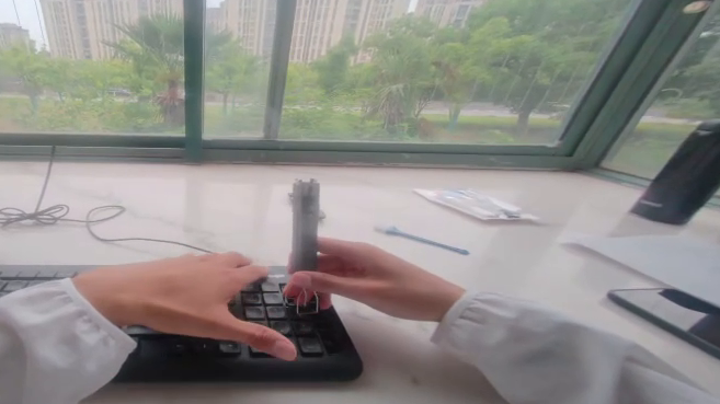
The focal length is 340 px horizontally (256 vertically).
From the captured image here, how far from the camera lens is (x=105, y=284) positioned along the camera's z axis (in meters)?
0.172

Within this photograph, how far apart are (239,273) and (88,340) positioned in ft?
0.431

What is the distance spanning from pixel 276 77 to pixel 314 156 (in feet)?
0.865

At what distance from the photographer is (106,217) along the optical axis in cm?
41.2

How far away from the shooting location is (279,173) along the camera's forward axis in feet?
2.662

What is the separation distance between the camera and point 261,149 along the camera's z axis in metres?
0.813

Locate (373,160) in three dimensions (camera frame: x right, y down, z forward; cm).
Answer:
(3.0, -14.0, 95.9)

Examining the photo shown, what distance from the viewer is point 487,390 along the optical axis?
0.984 feet

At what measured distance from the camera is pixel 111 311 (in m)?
0.164

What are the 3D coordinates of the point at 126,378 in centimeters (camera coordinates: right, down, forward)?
(-15.1, 16.4, 19.4)

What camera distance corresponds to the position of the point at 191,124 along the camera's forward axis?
0.708 m

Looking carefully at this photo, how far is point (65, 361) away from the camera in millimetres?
131

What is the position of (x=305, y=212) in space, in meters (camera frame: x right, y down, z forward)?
(-0.044, 0.012, 0.301)

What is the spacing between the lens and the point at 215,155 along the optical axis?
2.552ft

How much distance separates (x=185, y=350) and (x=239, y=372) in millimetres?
45
